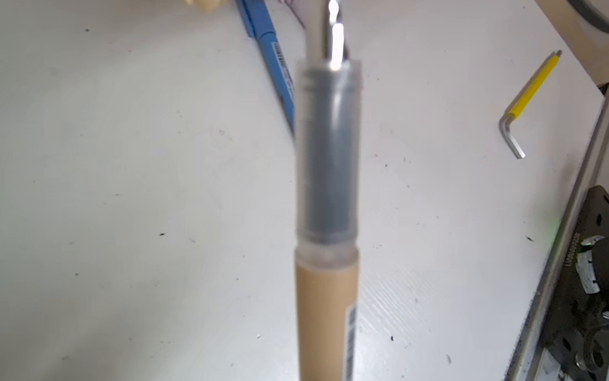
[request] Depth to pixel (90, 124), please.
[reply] About 199 mm
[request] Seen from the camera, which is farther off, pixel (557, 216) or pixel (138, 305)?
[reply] Pixel (557, 216)
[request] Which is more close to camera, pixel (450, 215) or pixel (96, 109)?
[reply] Pixel (96, 109)
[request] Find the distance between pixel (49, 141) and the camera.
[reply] About 189 mm
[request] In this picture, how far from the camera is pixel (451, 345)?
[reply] About 246 mm
